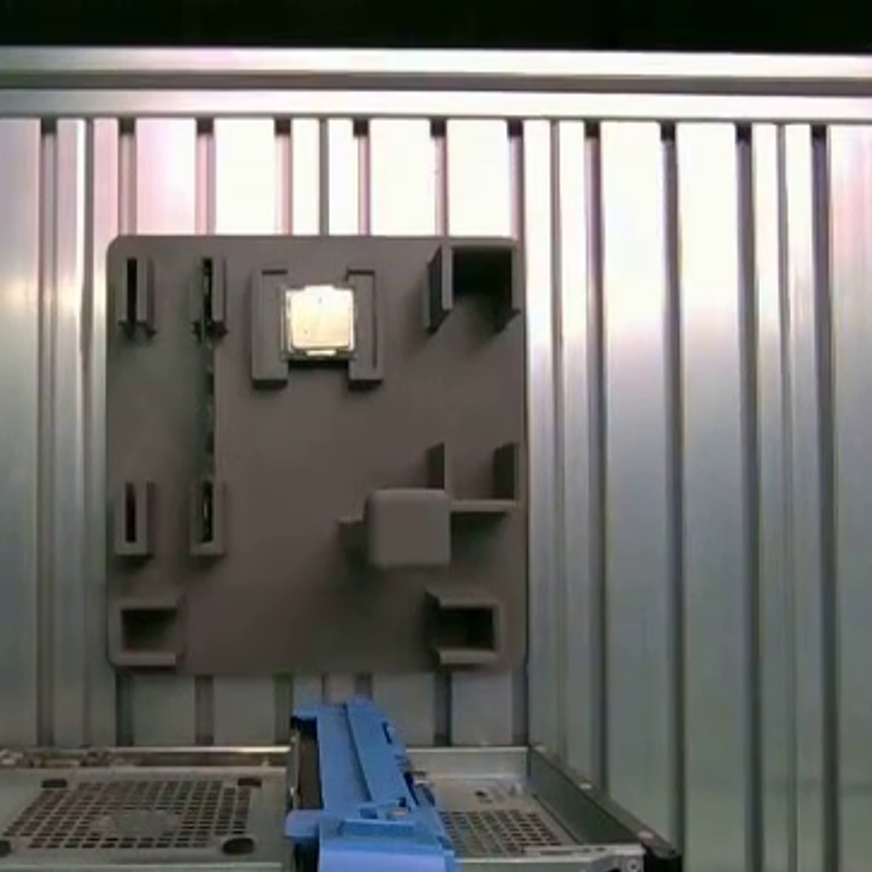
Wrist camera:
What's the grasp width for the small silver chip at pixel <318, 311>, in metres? Maybe 0.032 metres.
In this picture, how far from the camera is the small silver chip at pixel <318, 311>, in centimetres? 45.9 centimetres from the camera.
